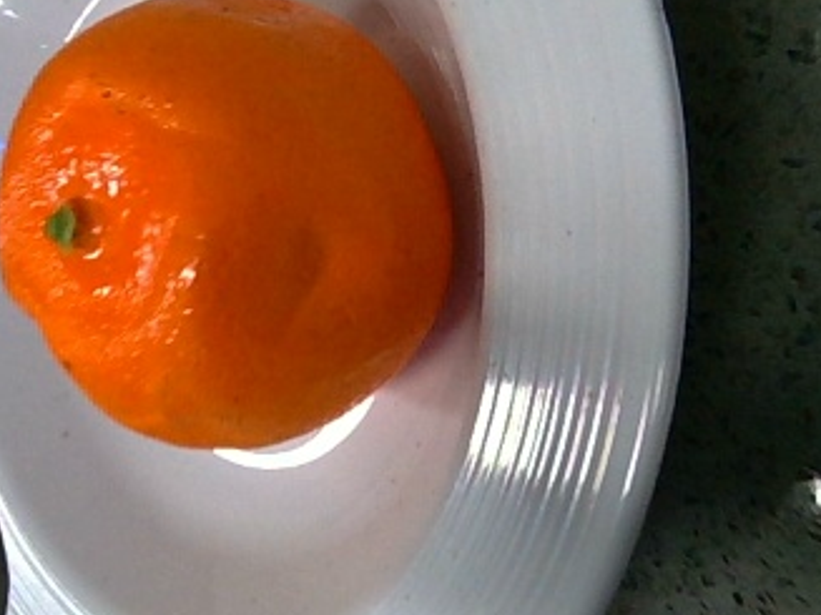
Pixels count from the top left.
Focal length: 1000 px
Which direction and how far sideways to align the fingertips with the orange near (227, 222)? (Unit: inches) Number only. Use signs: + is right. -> -0.8
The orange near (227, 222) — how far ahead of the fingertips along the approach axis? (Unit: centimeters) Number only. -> 4.5
